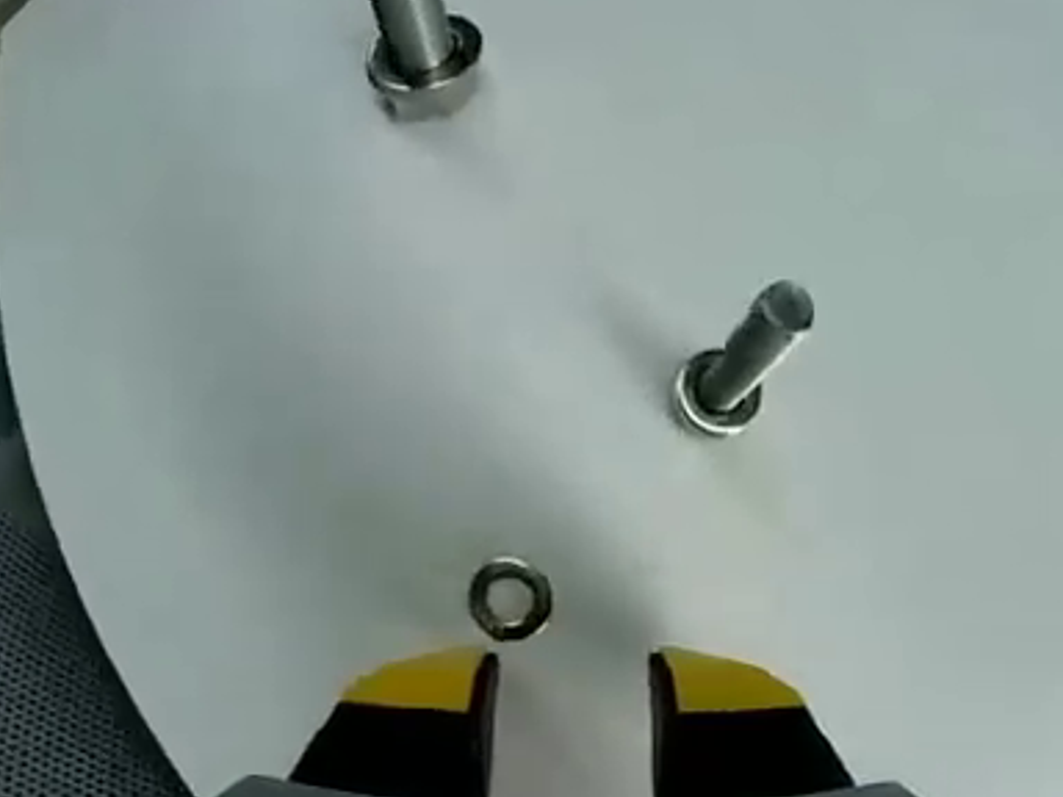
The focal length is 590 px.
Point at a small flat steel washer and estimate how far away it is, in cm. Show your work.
Location: (505, 601)
Opposite edges: (469, 599), (552, 599)
Size in pixels = 552 - 469 = 83 px
Real size ≈ 2.0 cm
Depth = focal length · real size / size in pixels = 590 · 2.0 / 83 = 14.2 cm
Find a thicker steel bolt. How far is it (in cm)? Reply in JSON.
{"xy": [408, 6], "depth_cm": 13.0}
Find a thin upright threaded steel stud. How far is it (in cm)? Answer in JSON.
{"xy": [743, 361], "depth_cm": 10.8}
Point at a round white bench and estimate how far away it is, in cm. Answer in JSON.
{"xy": [950, 70], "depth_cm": 17.4}
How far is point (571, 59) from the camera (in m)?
0.175
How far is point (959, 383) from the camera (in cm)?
14.2
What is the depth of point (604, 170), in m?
0.163
